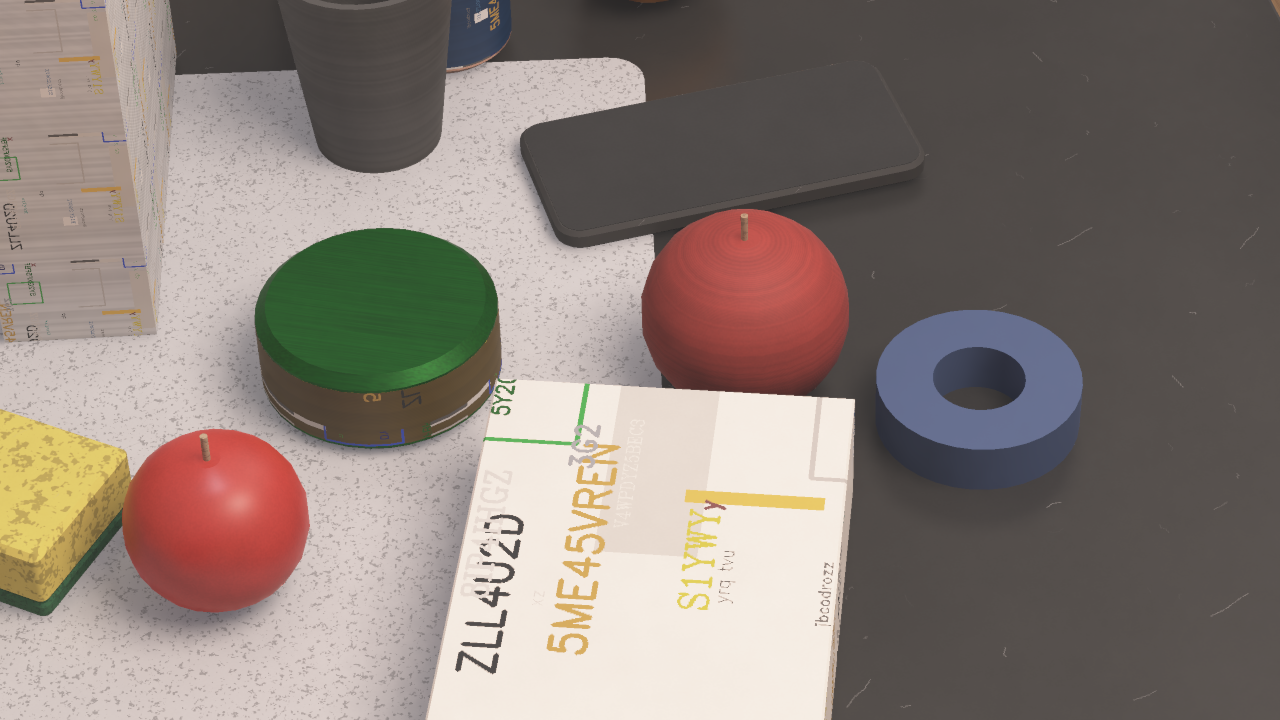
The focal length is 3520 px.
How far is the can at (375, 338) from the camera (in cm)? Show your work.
Real span ≈ 8.3 cm
Edge pixels: (259, 354), (499, 322)
Span in pixels = √((499 - 259)² + (354 - 322)²) = 242 px
Depth = focal length × real span / span in pixels = 3520 × 8.3 / 242 = 120.7 cm
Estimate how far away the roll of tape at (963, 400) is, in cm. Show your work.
Real span ≈ 7.0 cm
Edge pixels: (876, 400), (1081, 400)
Span in pixels = 1081 - 876 = 205 px
Depth = focal length × real span / span in pixels = 3520 × 7.0 / 205 = 120.2 cm
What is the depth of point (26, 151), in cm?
120.6
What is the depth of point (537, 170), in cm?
131.7
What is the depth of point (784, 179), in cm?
130.9
